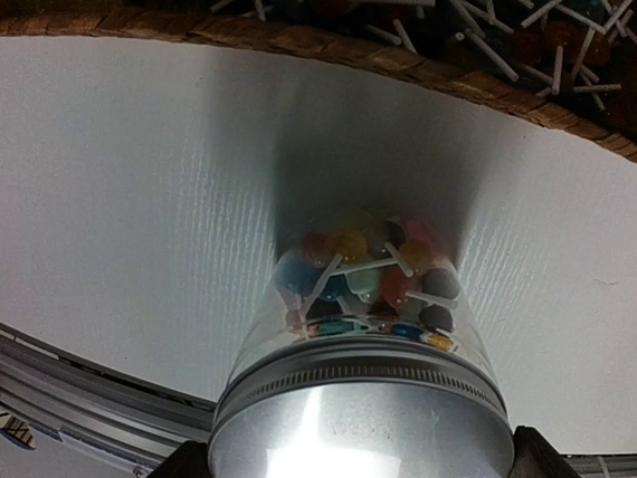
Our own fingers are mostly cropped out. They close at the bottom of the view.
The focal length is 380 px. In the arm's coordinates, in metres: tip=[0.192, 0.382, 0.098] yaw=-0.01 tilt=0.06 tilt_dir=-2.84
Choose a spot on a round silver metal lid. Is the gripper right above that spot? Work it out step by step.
Round silver metal lid: pixel (361, 435)
Where the gripper would land: (347, 464)
Offset right in the image: about 0.004 m
Offset up in the image: about 0.017 m
Image right, in the arm's axes = (cos(yaw), sin(yaw)) = (cos(-0.01), sin(-0.01)) = (1.000, -0.010)
Image up, in the arm's axes = (-sin(yaw), cos(yaw)) = (0.010, 1.000)
Move = offset right * image right + offset up * image up = 0.004 * (1.000, -0.010) + 0.017 * (0.010, 1.000) = (0.004, 0.017) m
Goal = tip + move = (0.192, 0.382) + (0.004, 0.017) = (0.196, 0.399) m
Length of the move = sqrt(0.004^2 + 0.017^2) = 0.017 m
Lined up (within 0.02 m)? 0.017 < 0.02, so yes
